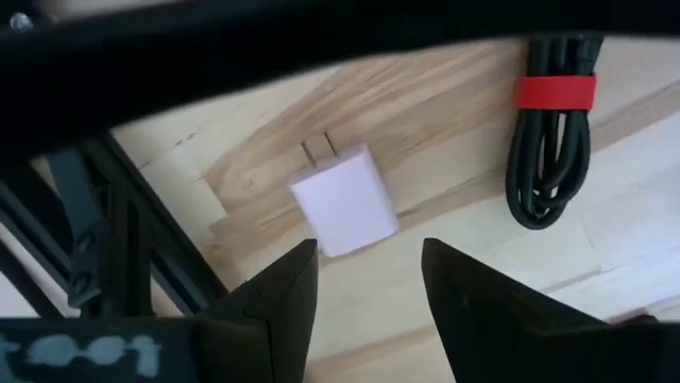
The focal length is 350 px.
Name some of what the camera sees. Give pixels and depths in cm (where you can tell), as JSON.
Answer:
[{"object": "counter", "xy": [446, 106], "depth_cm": 17.3}, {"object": "white plug", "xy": [345, 199], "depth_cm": 17.0}, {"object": "black cable", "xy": [550, 127]}]

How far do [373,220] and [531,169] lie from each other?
7.8cm

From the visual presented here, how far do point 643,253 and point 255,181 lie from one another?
22.3cm

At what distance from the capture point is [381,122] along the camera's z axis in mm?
178

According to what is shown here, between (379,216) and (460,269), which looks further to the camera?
(379,216)

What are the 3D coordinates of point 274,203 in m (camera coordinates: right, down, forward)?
(-0.039, 0.005, 0.198)

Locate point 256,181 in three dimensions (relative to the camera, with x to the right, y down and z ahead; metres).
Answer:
(-0.048, -0.008, 0.194)

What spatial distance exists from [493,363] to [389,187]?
0.128m

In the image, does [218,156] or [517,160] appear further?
[218,156]

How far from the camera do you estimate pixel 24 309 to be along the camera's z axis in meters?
0.230

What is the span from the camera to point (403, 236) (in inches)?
7.83

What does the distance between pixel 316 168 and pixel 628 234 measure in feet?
0.578

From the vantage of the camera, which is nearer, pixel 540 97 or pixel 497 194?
pixel 540 97

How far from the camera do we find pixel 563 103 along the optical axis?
147 millimetres

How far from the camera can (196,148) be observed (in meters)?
0.190

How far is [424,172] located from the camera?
0.185 m

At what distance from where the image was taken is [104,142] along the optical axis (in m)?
0.181

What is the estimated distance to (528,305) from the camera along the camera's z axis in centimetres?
6.4
